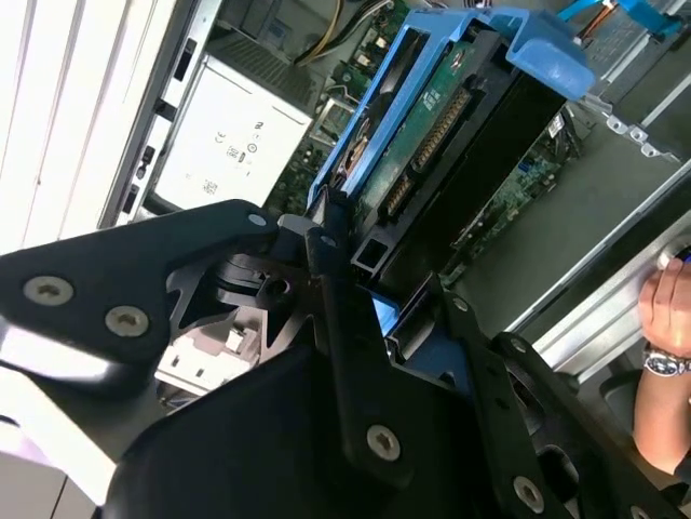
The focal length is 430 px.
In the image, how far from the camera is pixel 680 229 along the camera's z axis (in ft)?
1.654

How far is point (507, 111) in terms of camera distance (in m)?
0.110

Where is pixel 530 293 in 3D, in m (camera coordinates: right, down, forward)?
(0.163, 0.031, 0.373)

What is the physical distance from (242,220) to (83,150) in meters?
0.468

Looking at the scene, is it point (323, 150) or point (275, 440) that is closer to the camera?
point (275, 440)

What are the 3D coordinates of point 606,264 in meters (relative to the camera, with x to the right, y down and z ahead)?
(0.204, 0.005, 0.329)

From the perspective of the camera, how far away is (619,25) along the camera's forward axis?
0.996ft

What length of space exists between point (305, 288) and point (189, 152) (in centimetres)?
24.0

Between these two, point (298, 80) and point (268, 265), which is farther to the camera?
point (298, 80)

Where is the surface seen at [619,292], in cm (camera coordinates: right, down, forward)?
(36.1, 4.6, 55.6)

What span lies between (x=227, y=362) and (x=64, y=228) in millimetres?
285

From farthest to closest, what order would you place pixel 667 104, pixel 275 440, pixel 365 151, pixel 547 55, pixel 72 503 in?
pixel 72 503
pixel 667 104
pixel 365 151
pixel 547 55
pixel 275 440

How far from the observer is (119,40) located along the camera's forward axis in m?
0.416

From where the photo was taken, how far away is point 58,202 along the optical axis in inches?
20.09

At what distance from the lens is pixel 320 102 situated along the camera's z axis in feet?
1.291

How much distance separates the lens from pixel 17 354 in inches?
2.39

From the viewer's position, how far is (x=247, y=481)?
0.187ft

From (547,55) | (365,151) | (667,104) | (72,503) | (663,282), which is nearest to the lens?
(547,55)

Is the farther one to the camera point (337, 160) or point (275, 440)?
point (337, 160)

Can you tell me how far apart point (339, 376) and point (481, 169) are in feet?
0.243

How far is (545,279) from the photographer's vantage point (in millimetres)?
363

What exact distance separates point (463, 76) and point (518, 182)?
382 millimetres

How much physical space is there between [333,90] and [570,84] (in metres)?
0.332
